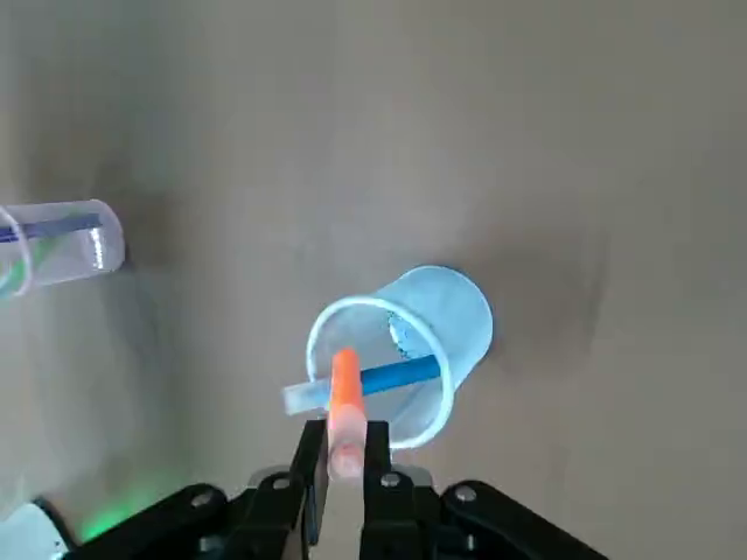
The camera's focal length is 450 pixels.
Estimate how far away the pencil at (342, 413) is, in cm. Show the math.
True span ~ 1.3 cm
Edges: (329, 413), (364, 413)
Span in the image = 364 - 329 = 35 px
Depth = focal length * true span / span in the image = 450 * 1.3 / 35 = 16.7 cm
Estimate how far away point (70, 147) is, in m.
0.49
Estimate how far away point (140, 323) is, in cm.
50.3
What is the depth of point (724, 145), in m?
0.23
